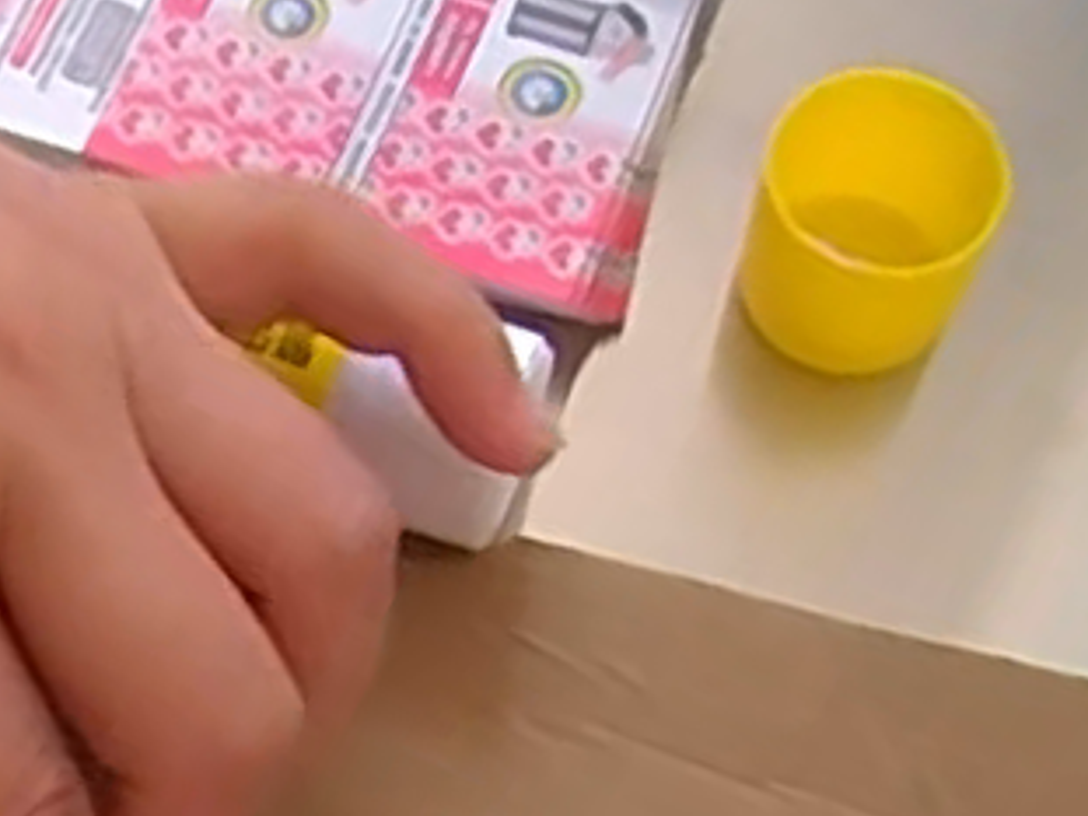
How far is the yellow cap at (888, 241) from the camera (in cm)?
26.4
